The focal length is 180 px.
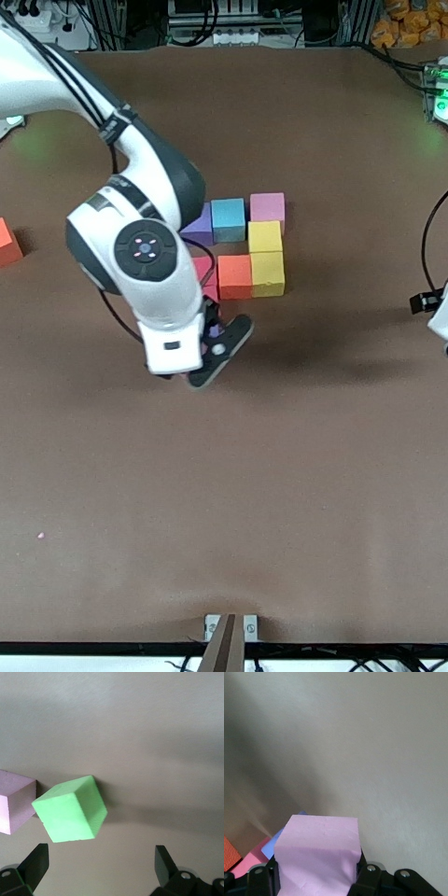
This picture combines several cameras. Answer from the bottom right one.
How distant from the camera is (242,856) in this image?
27.8 centimetres

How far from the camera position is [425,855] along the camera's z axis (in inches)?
10.81

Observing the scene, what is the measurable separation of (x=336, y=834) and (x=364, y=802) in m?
0.14

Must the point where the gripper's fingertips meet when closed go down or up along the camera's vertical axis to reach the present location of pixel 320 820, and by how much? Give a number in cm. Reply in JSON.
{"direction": "up", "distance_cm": 2.8}

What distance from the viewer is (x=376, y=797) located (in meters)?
0.27

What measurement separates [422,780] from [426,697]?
0.12 metres

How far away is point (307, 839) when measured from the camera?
0.13 metres

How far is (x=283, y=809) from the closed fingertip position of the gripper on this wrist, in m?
0.13

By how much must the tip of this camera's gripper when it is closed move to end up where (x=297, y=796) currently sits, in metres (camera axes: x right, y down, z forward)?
(-0.044, -0.041, 0.108)

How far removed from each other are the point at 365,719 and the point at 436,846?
217mm

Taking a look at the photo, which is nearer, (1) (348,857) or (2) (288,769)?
(1) (348,857)

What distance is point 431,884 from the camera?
0.28 meters

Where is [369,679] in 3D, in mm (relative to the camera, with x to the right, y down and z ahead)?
(49, -150, 259)

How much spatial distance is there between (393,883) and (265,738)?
0.25 metres

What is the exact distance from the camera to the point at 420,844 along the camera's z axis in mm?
274

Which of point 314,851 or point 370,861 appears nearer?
point 314,851

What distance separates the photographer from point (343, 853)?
0.12 metres

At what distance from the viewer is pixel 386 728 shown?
26.4 centimetres

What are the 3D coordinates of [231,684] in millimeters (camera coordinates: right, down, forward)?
(-155, -148, 263)

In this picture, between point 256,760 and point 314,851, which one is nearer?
point 314,851

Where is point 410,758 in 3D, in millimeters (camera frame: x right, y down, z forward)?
(109, -37, 266)

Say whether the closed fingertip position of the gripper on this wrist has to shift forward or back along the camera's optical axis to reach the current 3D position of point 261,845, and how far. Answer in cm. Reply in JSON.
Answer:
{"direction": "forward", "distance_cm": 8.6}

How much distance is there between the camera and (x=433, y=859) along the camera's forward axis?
0.28 metres

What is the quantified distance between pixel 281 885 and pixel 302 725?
0.690 feet
